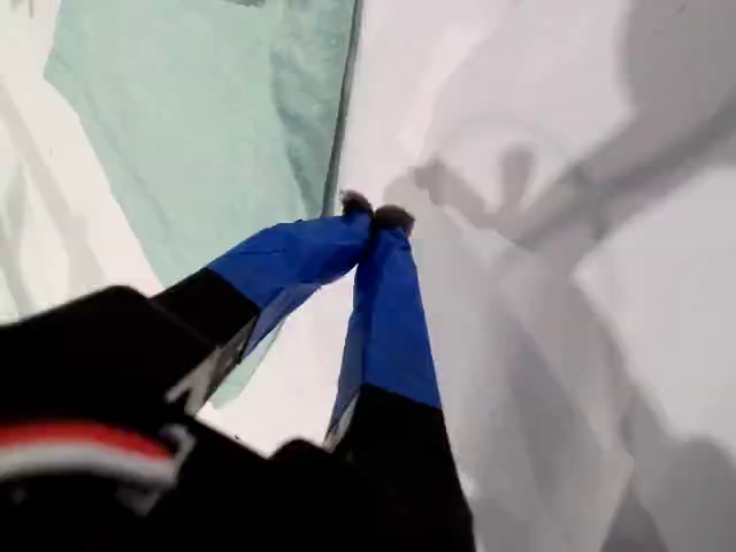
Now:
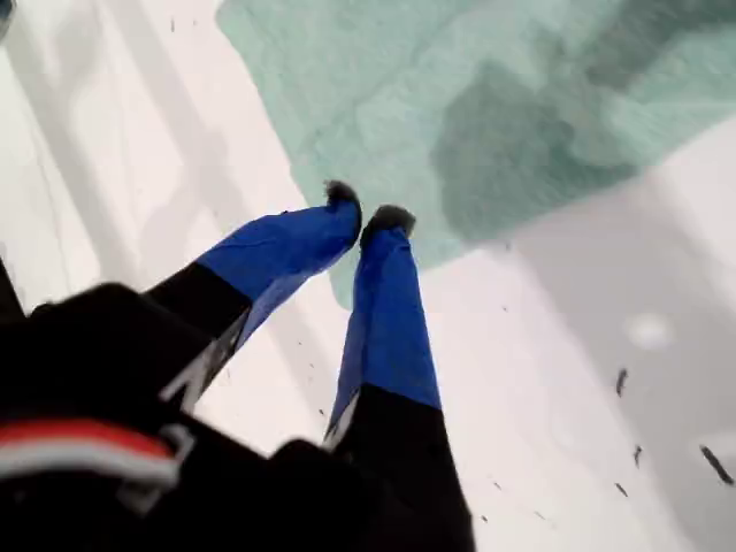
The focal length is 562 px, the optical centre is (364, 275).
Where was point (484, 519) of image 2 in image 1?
hidden
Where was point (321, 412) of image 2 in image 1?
hidden
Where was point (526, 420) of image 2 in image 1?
[290, 386]
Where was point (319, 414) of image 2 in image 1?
hidden
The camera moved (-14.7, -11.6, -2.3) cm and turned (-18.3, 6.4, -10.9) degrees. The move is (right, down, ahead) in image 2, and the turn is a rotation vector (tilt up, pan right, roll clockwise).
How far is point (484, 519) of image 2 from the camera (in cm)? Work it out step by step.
In image 1: hidden, so can't triangulate
Depth by eye ≈ 31.8 cm
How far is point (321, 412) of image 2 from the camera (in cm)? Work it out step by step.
In image 1: hidden, so can't triangulate
Depth by eye ≈ 37.9 cm
